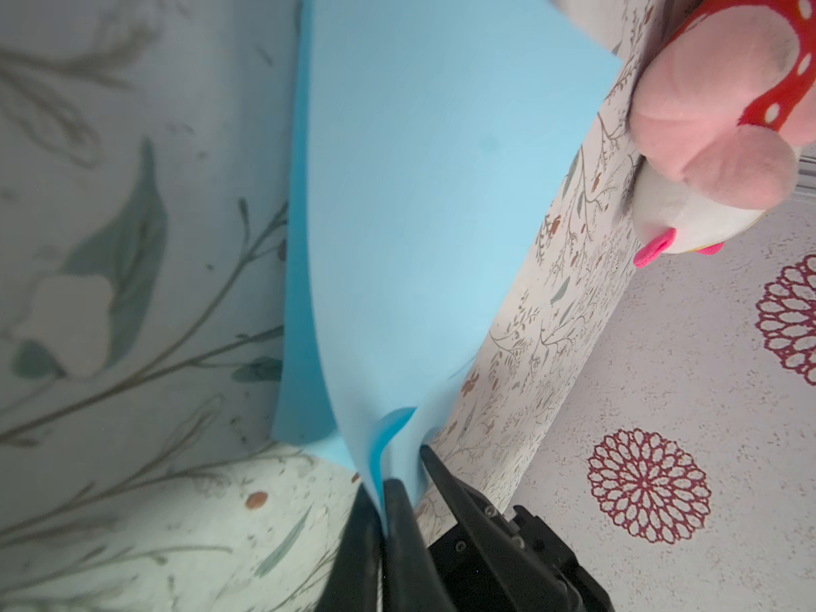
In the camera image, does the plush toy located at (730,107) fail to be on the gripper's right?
no
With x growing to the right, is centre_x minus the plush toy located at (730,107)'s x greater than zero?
no
